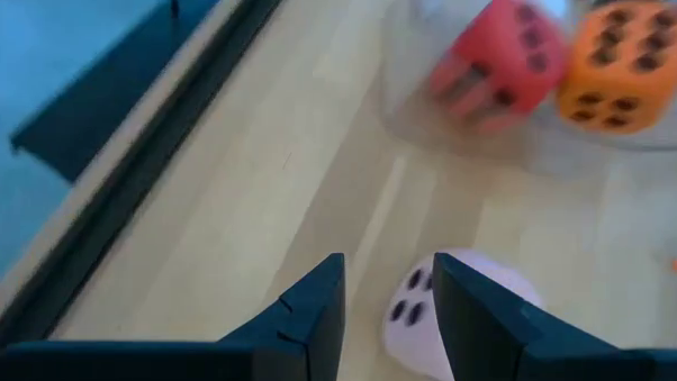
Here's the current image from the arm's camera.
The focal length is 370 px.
required lateral move for the pink die at pixel column 414, row 338:
Right.
vertical aim offset for the pink die at pixel column 414, row 338, gripper frame:
10.6 cm down.
jaw tips to the pink die at pixel column 414, row 338 forward along the tool axis:
9.5 cm.
